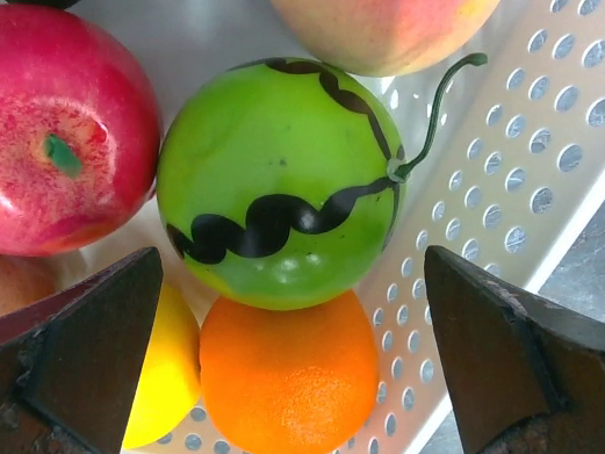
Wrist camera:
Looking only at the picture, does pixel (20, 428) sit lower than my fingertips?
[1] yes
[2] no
[1] yes
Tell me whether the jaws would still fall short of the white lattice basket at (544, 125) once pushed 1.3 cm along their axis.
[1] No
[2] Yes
[2] Yes
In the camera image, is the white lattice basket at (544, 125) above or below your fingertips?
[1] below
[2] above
[2] above
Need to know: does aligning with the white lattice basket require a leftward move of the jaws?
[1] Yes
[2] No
[2] No
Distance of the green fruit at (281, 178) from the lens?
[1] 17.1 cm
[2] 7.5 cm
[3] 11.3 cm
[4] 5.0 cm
[3] 11.3 cm
